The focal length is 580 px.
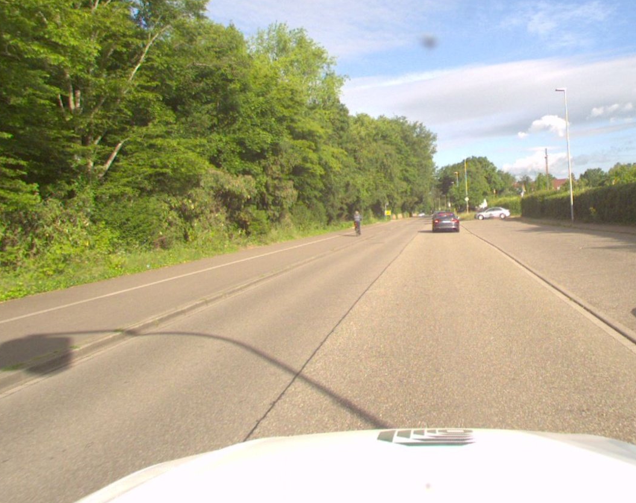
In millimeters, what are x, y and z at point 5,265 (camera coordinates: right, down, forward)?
(-7268, 245, 15553)

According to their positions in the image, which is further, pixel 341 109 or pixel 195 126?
pixel 341 109

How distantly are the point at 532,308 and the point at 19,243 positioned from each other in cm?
1310

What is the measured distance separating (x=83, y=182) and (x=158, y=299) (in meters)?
10.1

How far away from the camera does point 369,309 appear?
912 cm

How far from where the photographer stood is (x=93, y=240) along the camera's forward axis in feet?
59.7

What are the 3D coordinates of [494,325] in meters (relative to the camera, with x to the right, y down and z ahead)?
(2.30, 0.94, 7.31)

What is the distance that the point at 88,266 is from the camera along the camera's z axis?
55.0 feet

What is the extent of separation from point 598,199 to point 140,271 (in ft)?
79.3

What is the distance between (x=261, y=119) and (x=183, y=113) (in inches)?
158

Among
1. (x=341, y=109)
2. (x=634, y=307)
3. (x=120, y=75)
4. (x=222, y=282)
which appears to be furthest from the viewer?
(x=341, y=109)

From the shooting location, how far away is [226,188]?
92.1 feet

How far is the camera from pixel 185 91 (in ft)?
99.6

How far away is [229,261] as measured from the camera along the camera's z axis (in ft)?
70.5

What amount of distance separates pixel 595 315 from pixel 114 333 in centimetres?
672

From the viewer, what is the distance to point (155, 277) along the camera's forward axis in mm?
16828

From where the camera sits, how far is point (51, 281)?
14907 mm

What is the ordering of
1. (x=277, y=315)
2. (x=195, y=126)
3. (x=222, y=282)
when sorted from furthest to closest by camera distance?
1. (x=195, y=126)
2. (x=222, y=282)
3. (x=277, y=315)

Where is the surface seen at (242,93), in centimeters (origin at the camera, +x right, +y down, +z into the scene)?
(-393, -863, 3279)

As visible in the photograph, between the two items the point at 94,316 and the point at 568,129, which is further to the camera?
the point at 568,129

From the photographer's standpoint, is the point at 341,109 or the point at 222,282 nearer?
the point at 222,282

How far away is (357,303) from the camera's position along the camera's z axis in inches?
385

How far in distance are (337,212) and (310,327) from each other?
48.4 metres
